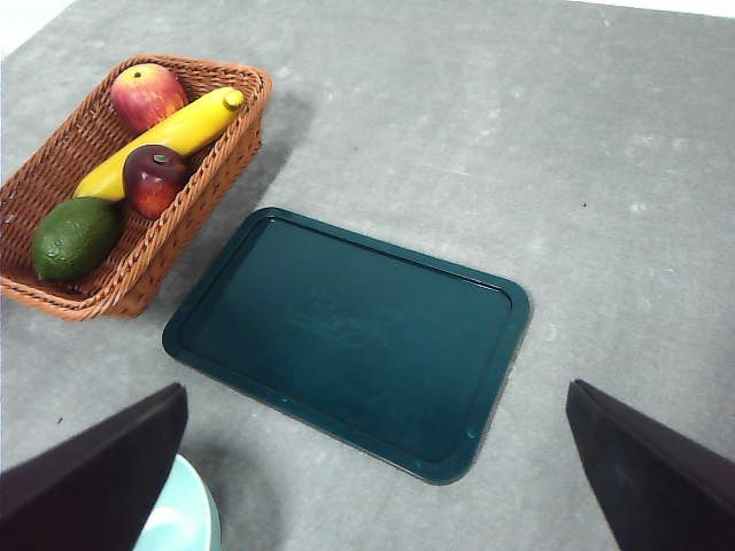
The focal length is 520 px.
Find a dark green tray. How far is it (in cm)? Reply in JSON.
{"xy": [345, 339], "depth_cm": 40.4}
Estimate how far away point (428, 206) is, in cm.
46.8
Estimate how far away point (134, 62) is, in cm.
55.5
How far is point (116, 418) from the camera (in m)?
0.10
